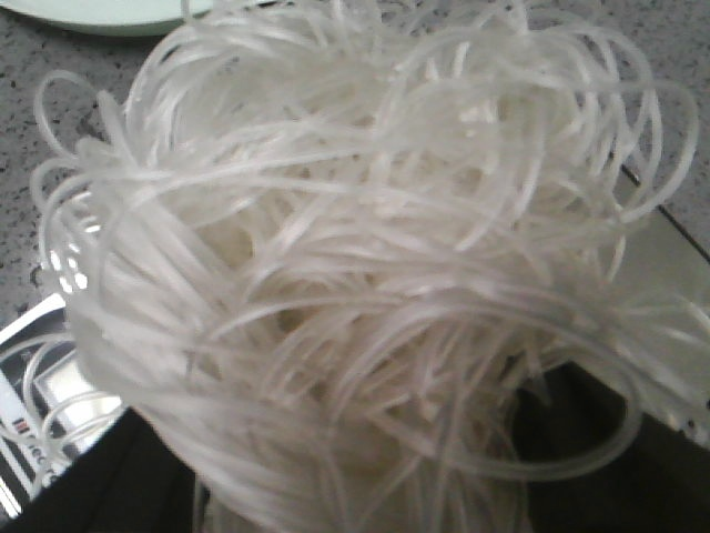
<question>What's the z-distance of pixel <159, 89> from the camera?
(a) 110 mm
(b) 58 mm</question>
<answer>a</answer>
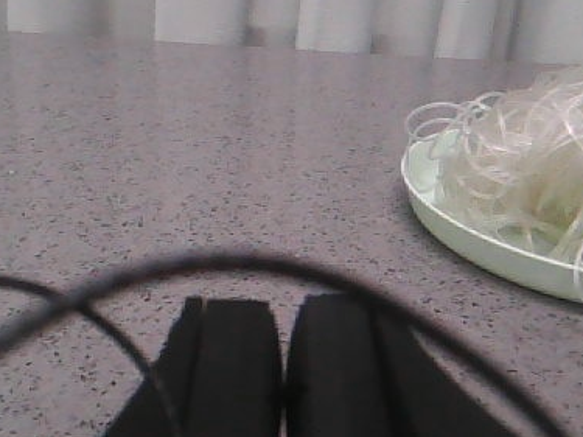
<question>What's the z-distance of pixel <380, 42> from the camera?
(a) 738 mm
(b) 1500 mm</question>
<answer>a</answer>
